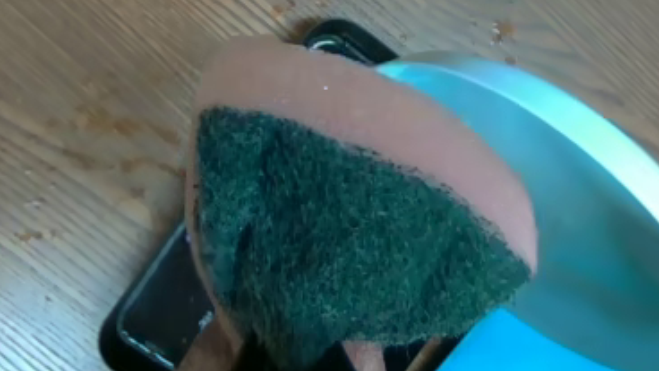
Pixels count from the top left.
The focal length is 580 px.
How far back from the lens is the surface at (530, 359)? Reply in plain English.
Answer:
In this image, the depth of the surface at (530, 359) is roughly 18 inches.
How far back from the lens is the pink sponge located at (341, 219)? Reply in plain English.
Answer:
In this image, the depth of the pink sponge located at (341, 219) is roughly 4 inches.
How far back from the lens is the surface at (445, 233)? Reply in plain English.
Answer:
In this image, the depth of the surface at (445, 233) is roughly 4 inches.
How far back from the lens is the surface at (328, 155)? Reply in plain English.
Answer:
In this image, the depth of the surface at (328, 155) is roughly 3 inches.
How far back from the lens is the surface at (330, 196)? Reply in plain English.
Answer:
In this image, the depth of the surface at (330, 196) is roughly 4 inches.
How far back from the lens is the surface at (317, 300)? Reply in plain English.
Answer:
In this image, the depth of the surface at (317, 300) is roughly 4 inches.
